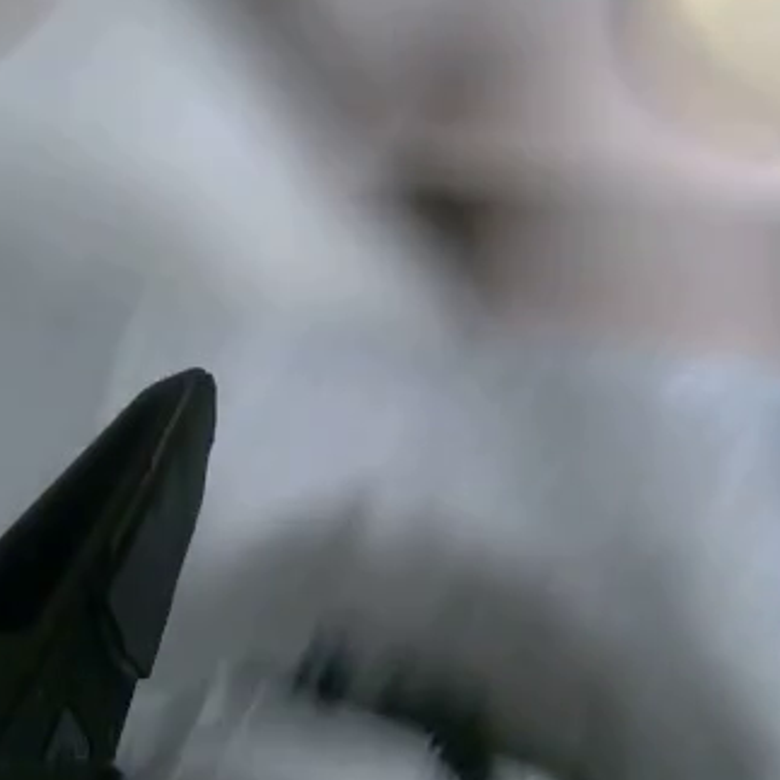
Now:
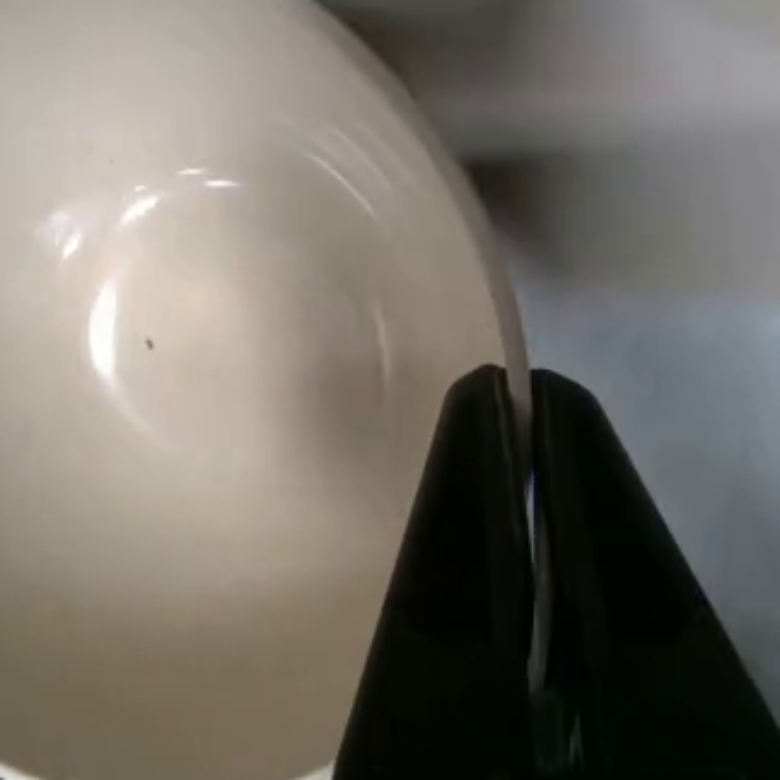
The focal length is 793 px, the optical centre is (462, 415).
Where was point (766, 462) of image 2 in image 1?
[656, 504]
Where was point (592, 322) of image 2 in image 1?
[518, 360]
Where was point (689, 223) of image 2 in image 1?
[615, 281]
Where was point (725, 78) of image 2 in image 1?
[659, 159]
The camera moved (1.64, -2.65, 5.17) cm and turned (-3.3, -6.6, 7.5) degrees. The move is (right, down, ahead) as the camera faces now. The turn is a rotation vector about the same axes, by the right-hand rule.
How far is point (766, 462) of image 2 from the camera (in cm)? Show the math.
In image 1: (656, 504)
Lens distortion: small
Corrected for the turn = (656, 504) rotated by (3.3, 6.6, -7.5) degrees = (762, 427)
Shift in y = 427 - 462 = -35 px
Pixels from centre = 427 - 415 = 12 px
Depth = (focal length · move down - pixels from centre · move ahead) / shift = (793 · (-2.65) - 12 · 5.17) / (-35) = (-2101.45 - 62.04) / (-35) = -2163.49 / (-35) = 61.8 cm
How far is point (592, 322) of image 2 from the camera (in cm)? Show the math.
In image 1: (518, 360)
Lens distortion: small
Corrected for the turn = (518, 360) rotated by (3.3, 6.6, -7.5) degrees = (600, 300)
Shift in y = 300 - 322 = -22 px
Pixels from centre = 300 - 415 = -115 px
Depth = (focal length · move down - pixels from centre · move ahead) / shift = (793 · (-2.65) - (-115) · 5.17) / (-22) = (-2101.45 - (-594.55)) / (-22) = -1506.9 / (-22) = 68.5 cm
